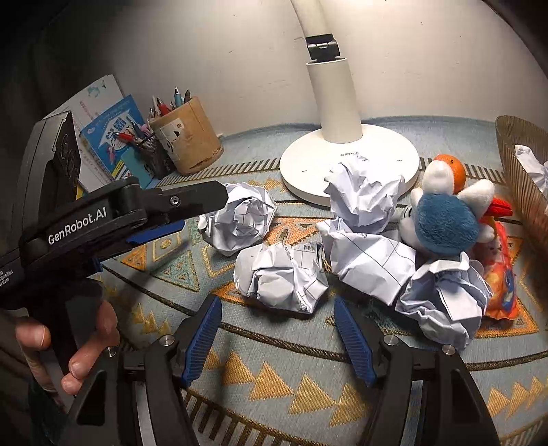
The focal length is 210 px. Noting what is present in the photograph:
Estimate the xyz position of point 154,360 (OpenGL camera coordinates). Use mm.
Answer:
(-48, -45, -63)

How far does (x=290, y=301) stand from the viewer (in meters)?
0.12

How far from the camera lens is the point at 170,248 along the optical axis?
23.0 centimetres

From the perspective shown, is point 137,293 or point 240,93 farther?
point 240,93

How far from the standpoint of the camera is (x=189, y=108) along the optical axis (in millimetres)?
259

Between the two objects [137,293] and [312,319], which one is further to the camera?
[137,293]

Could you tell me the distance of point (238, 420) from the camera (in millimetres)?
101

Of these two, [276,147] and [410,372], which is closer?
[410,372]

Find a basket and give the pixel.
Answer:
(520, 178)

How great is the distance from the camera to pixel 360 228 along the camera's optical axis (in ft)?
0.38

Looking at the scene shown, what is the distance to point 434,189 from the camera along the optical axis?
78 millimetres

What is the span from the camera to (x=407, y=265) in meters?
0.10

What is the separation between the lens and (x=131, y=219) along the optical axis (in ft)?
0.24

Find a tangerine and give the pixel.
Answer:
(453, 169)

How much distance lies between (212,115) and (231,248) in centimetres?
29.5

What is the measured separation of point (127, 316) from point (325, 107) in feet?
1.06

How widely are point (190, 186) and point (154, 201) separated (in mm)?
30

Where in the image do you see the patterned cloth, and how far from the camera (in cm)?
(274,370), 11.9 cm

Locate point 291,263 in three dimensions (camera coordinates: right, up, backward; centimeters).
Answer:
(1.0, -1.3, -13.0)

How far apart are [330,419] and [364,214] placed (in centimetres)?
12.2

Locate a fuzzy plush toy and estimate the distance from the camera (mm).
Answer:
[445, 223], 74 mm
